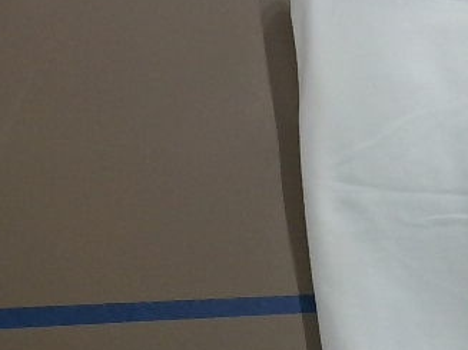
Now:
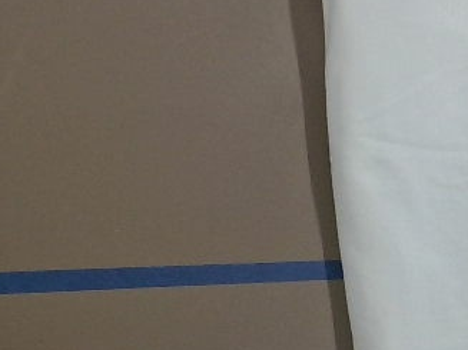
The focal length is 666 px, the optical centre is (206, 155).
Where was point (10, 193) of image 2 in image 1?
[8, 235]
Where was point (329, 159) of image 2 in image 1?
[303, 200]
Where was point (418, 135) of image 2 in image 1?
[385, 177]
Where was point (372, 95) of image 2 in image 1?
[343, 140]
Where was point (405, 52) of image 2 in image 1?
[373, 100]
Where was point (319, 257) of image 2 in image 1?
[294, 292]
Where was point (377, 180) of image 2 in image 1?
[347, 220]
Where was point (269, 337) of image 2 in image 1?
out of view
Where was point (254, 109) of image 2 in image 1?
[233, 154]
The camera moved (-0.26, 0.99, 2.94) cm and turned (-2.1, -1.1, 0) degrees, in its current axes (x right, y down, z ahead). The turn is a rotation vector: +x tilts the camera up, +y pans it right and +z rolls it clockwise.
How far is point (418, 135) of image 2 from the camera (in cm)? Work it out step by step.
Match in image 1: (385, 177)
Lens distortion: small
Corrected for the turn = (385, 177) rotated by (2.1, 1.1, 0) degrees = (399, 153)
Shift in x = 399 − 418 = -19 px
Pixels from centre = 399 − 206 = 193 px
Depth = (focal length × move right − pixels from centre × move ahead) ÷ shift = (666 × (-0.26) − 193 × 2.94) ÷ (-19) = (-173.16 − 567.42) ÷ (-19) = -740.58 ÷ (-19) = 39.0 cm
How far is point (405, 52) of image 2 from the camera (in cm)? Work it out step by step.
Match in image 1: (373, 100)
Lens distortion: small
Corrected for the turn = (373, 100) rotated by (2.1, 1.1, 0) degrees = (387, 75)
Shift in y = 75 − 52 = 23 px
Pixels from centre = 75 − 155 = -80 px
Depth = (focal length × move down − pixels from centre × move ahead) ÷ shift = (666 × 0.99 − (-80) × 2.94) ÷ 23 = (659.34 − (-235.2)) ÷ 23 = 894.54 ÷ 23 = 38.9 cm
